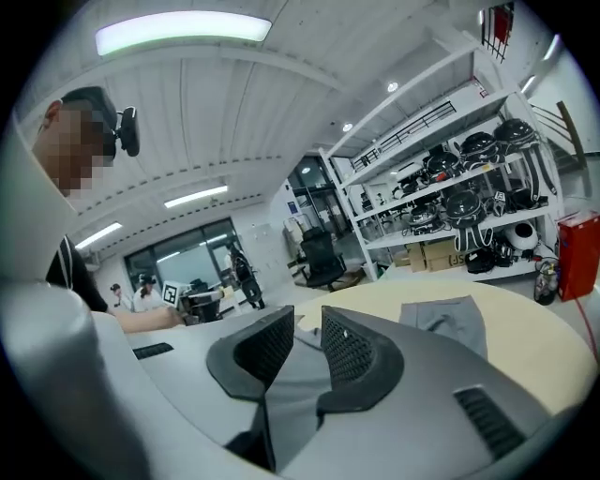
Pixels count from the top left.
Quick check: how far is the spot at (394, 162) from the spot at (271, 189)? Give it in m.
Just about 3.36 meters.
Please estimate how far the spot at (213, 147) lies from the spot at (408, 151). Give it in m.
approx 2.59 meters
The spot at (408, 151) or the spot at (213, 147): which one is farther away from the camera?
Looks like the spot at (213, 147).
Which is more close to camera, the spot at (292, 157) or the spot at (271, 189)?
The spot at (292, 157) is in front.
